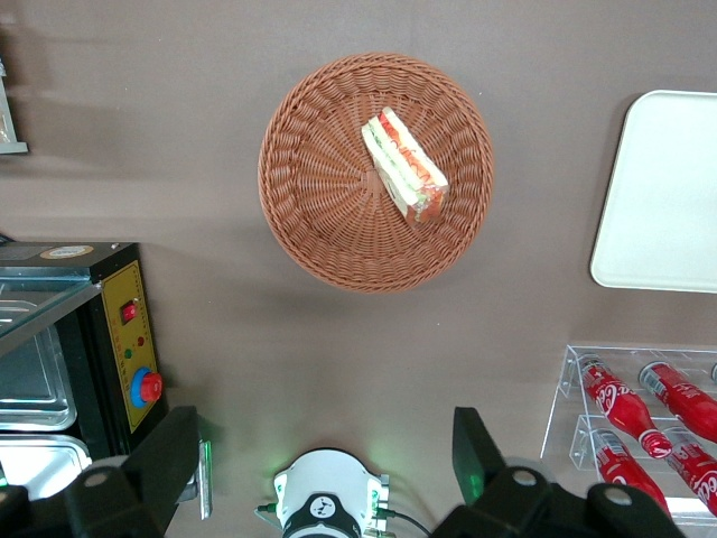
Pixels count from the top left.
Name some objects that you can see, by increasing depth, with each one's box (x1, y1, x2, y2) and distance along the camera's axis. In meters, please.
- wrapped sandwich: [362, 108, 449, 224]; 0.475 m
- black toaster oven: [0, 242, 168, 499]; 0.556 m
- red bottle: [665, 427, 717, 516]; 0.562 m
- red bottle: [578, 354, 671, 458]; 0.575 m
- red bottle: [592, 429, 670, 514]; 0.578 m
- red bottle: [640, 362, 717, 442]; 0.583 m
- brown wicker basket: [259, 54, 493, 293]; 0.593 m
- white tray: [592, 91, 717, 293]; 0.608 m
- clear plastic container: [541, 345, 717, 538]; 0.740 m

